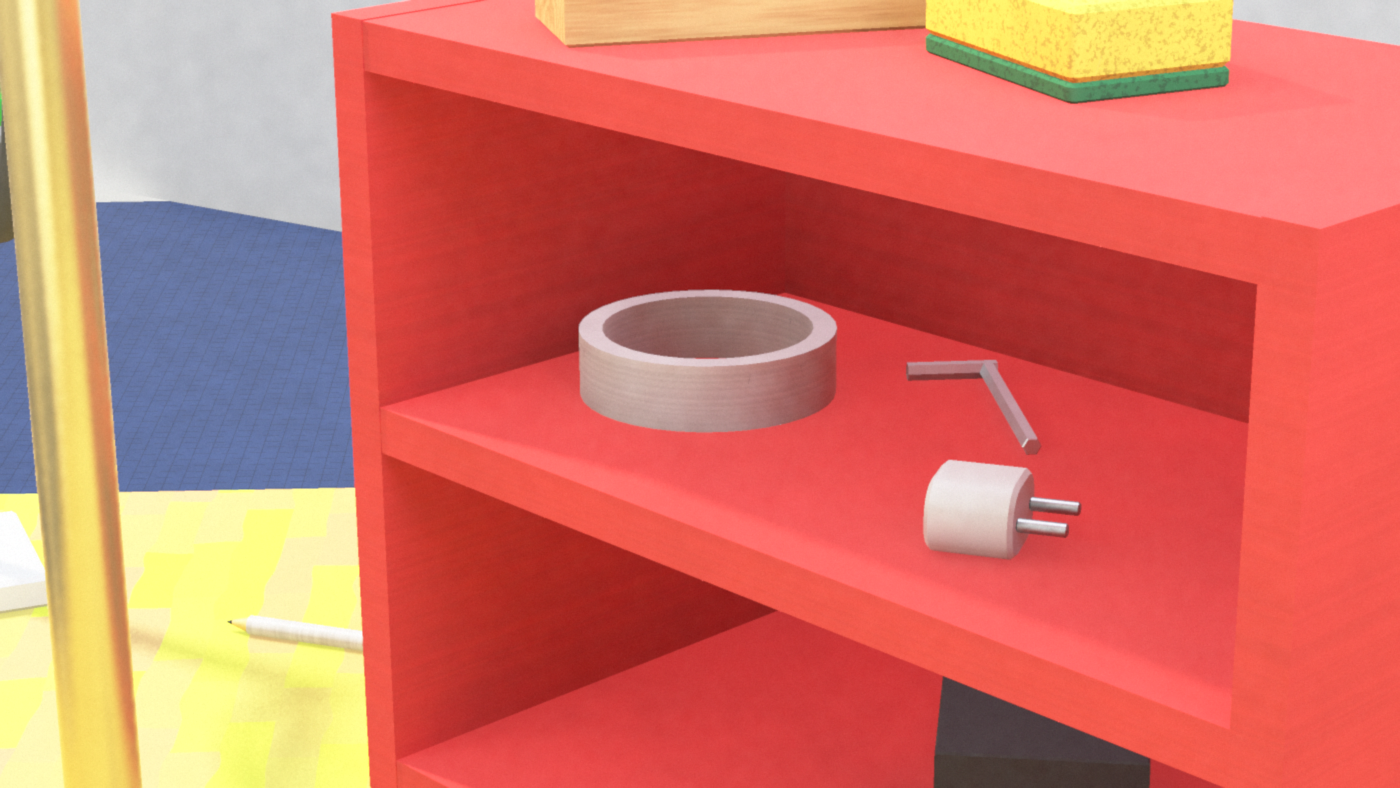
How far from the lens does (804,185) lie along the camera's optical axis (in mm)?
1072

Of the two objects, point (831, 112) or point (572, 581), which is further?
point (572, 581)

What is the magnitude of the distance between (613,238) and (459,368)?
0.274 feet

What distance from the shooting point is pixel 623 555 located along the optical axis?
1.064m

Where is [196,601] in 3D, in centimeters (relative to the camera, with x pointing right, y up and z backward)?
(-22.3, -9.2, -119.3)

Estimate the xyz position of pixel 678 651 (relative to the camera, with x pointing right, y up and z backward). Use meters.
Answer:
(-0.009, -0.105, -1.097)

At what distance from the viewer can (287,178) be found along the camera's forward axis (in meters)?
5.452

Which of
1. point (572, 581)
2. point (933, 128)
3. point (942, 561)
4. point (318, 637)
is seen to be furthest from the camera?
point (318, 637)

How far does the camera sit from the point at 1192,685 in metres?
0.734

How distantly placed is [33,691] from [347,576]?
16.6 centimetres

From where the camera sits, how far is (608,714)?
104.1cm

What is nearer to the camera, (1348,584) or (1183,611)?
(1348,584)

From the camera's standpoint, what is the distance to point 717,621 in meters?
1.111

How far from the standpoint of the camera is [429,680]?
100.7cm

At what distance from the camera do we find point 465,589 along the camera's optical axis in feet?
3.310

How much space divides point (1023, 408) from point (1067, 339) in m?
0.047

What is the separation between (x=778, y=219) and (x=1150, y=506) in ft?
0.878
